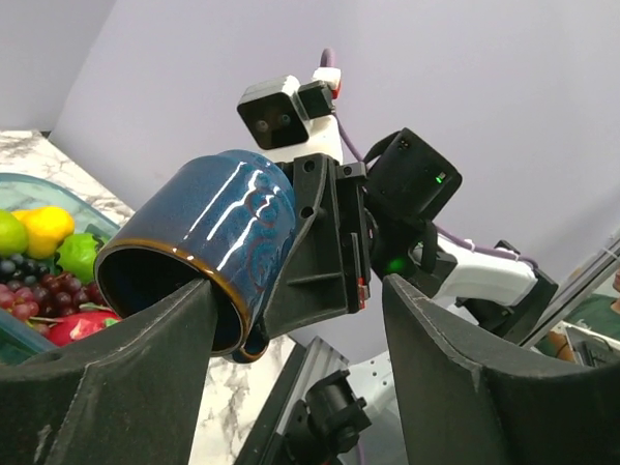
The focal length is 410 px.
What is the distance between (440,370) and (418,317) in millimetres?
20

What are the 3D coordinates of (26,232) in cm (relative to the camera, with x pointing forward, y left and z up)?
(54.1, 37.7, 0.0)

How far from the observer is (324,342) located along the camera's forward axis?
903 millimetres

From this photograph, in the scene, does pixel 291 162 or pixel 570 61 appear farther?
pixel 570 61

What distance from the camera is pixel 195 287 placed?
0.422 feet

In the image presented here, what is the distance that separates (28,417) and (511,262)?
0.519m

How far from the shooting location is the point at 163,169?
87.9 cm

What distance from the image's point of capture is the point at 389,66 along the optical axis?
0.727 meters

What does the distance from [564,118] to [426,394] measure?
75.7cm

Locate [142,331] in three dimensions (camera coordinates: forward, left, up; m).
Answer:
(0.093, 0.038, -0.023)

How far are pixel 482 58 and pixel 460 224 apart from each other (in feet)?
0.968

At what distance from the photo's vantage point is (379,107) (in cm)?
74.8

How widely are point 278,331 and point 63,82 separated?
893 millimetres

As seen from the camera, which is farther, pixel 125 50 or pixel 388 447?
pixel 125 50

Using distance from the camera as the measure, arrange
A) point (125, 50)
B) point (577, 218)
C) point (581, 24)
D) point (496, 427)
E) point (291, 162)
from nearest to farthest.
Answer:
point (496, 427), point (291, 162), point (581, 24), point (577, 218), point (125, 50)

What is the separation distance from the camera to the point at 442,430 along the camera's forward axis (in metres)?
0.080

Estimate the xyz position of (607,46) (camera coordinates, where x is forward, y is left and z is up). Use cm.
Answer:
(64.3, -48.3, 30.3)

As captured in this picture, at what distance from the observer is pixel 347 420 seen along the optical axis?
20.48 inches

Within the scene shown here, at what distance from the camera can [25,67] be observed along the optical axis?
2.450 feet

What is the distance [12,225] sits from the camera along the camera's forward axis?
0.526m

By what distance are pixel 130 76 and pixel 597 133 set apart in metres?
0.896

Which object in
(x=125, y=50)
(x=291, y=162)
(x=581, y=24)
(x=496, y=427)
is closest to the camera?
(x=496, y=427)
